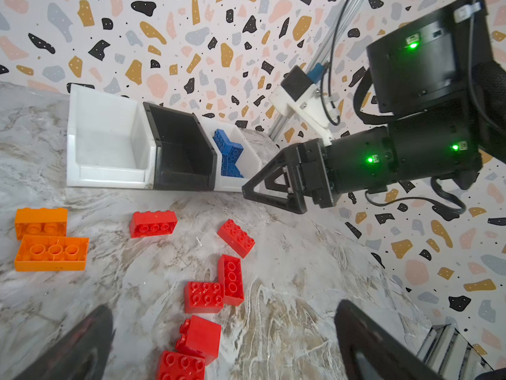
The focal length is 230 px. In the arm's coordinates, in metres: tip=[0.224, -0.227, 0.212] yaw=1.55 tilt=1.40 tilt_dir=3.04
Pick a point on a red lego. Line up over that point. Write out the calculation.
Red lego: at (199, 341)
Spot straight below the gripper: below the picture
Offset right in the picture: about 0.055 m
Offset up in the picture: about 0.058 m
Picture right, in the arm's axes = (cos(yaw), sin(yaw)) = (cos(1.55), sin(1.55)) = (0.021, 1.000)
Picture up, in the arm's axes = (-sin(yaw), cos(yaw)) = (-1.000, 0.021)
Move = offset right * picture right + offset up * picture up = 0.055 * (0.021, 1.000) + 0.058 * (-1.000, 0.021) = (-0.057, 0.056) m
Target = tip + move = (0.224, -0.227) + (-0.057, 0.056) = (0.167, -0.171) m
Distance to move = sqrt((-0.057)^2 + 0.056^2) = 0.080 m
Already lined up (within 0.02 m)? 0.080 >= 0.02, so no
